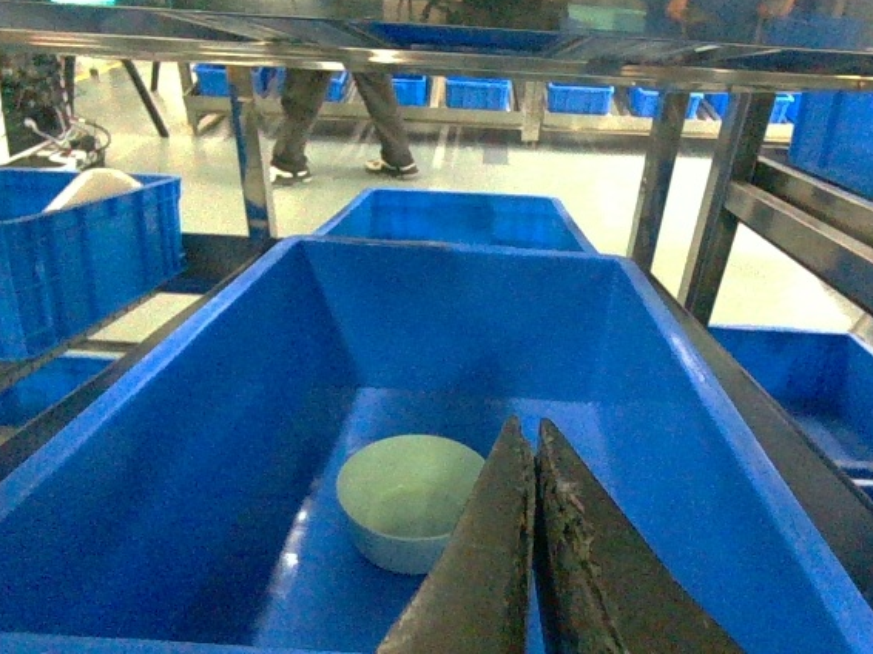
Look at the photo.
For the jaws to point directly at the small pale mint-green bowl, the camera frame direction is down.
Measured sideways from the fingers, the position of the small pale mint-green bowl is 6 centimetres to the left.
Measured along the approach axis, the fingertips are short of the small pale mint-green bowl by 30 centimetres.
